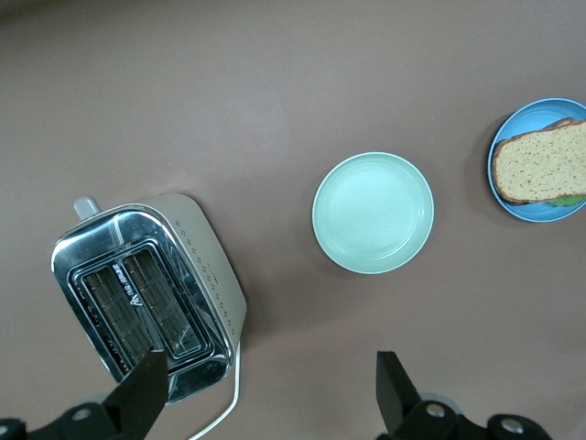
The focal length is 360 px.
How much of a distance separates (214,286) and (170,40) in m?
0.378

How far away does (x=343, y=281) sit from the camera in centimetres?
61.5

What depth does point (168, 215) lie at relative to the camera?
423 mm

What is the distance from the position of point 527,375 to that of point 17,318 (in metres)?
0.921

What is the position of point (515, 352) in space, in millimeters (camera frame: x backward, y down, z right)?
(-651, 238, 406)

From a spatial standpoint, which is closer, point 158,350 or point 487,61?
point 158,350

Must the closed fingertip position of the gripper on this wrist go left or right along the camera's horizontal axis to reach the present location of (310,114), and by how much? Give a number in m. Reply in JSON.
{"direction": "right", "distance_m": 0.034}

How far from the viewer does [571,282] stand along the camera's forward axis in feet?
2.072

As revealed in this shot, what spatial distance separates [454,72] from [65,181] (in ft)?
2.125

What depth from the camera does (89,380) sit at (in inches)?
24.66

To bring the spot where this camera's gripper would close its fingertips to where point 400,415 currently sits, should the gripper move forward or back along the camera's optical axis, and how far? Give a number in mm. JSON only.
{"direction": "back", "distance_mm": 50}

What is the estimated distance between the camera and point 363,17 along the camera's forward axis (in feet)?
1.779

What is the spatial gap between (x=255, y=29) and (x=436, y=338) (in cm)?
60.4

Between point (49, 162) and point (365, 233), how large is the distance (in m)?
0.523

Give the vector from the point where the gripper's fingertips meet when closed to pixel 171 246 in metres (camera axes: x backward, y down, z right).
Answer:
(-0.243, -0.037, -0.132)

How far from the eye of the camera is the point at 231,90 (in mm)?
553

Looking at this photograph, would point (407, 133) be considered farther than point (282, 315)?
No

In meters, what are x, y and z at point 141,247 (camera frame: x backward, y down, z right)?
(-0.404, 0.026, -0.177)

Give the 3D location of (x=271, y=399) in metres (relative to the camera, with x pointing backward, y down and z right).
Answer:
(-0.648, 0.321, -0.045)

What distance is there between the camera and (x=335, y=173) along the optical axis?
56.7 cm

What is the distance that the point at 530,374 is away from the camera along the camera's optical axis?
66.0 centimetres

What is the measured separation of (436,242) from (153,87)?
52.7 cm

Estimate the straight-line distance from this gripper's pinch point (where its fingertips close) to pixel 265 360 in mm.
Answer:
506

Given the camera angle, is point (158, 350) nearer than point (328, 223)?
Yes

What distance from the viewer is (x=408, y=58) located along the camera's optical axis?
0.555 m

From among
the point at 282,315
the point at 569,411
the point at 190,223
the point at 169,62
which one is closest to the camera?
the point at 190,223

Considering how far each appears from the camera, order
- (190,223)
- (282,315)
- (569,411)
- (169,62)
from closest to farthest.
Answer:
(190,223)
(169,62)
(282,315)
(569,411)
